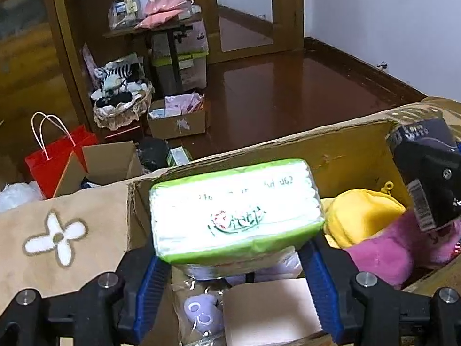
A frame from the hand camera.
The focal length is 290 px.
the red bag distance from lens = 69 cm.
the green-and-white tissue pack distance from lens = 8 cm.
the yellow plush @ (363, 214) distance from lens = 23 cm.
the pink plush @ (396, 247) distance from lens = 16 cm.
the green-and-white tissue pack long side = 5 cm.
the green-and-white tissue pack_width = 3 cm.
